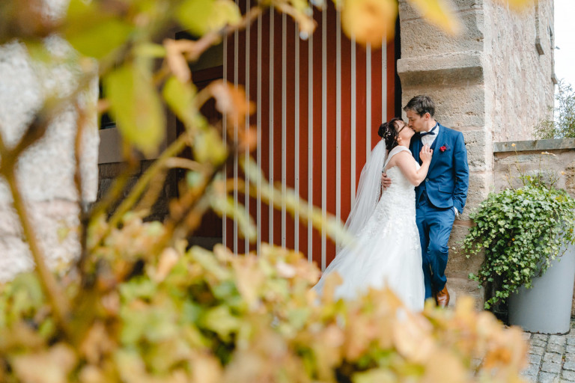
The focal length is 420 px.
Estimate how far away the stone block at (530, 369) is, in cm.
277.9
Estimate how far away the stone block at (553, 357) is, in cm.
300.0
